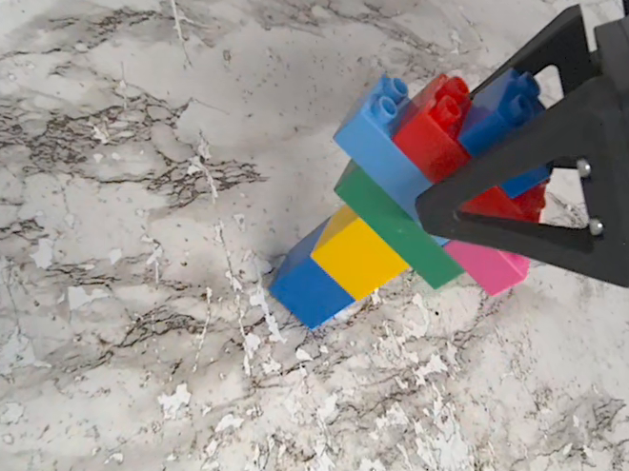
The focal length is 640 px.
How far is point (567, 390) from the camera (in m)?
0.437
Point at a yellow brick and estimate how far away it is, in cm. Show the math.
Location: (355, 257)
Opposite edges: (326, 228), (383, 283)
Apparent size = √((383 - 326)² + (283 - 228)²) = 79 px
True size ≈ 3.4 cm
Distance = focal length · true size / apparent size = 640 · 3.4 / 79 = 27.5 cm
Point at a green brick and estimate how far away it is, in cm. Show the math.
Location: (355, 189)
Opposite edges: (343, 175), (451, 281)
Apparent size = √((451 - 343)² + (281 - 175)²) = 151 px
True size ≈ 6.1 cm
Distance = focal length · true size / apparent size = 640 · 6.1 / 151 = 25.9 cm
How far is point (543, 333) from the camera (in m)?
0.445
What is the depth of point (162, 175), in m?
0.330
